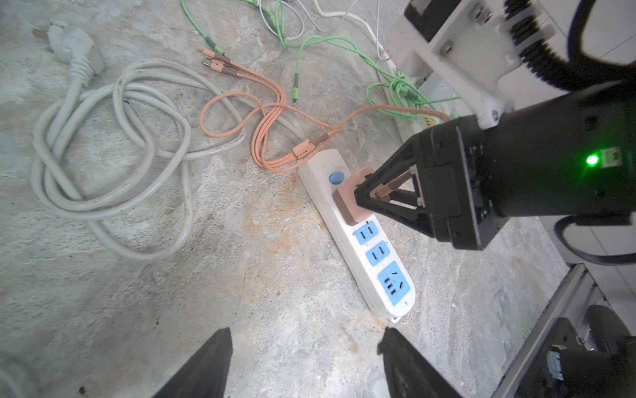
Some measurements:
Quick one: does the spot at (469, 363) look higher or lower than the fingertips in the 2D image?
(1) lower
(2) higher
1

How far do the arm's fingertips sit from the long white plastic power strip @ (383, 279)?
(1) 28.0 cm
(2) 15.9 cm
2

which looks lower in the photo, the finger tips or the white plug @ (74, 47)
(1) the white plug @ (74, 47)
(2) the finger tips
2

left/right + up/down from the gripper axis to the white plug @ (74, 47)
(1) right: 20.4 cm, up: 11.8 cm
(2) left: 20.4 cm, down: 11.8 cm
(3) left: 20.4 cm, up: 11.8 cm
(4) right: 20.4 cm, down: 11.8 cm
3

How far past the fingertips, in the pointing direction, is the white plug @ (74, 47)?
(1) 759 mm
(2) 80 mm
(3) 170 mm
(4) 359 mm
3

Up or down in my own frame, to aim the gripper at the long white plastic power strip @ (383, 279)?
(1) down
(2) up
1

